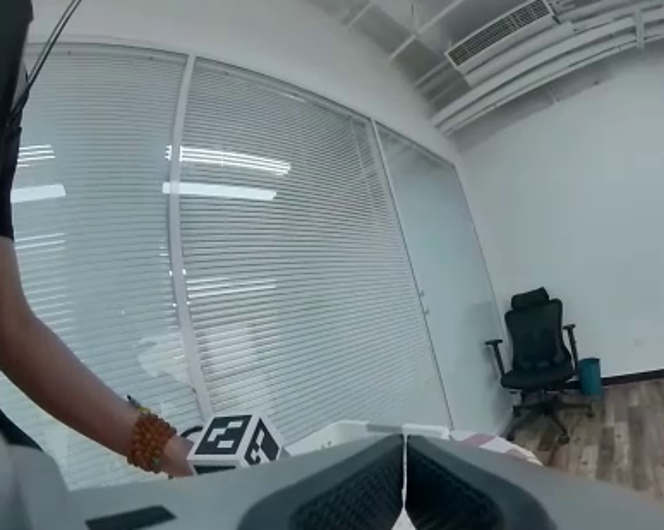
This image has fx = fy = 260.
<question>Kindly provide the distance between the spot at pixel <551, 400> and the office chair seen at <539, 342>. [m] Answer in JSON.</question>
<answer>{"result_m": 0.49}</answer>
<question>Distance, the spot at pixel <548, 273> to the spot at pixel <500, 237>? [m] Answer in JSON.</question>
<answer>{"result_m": 0.56}</answer>
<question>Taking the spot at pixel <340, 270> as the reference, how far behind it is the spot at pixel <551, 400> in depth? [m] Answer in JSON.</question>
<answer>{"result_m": 0.19}</answer>
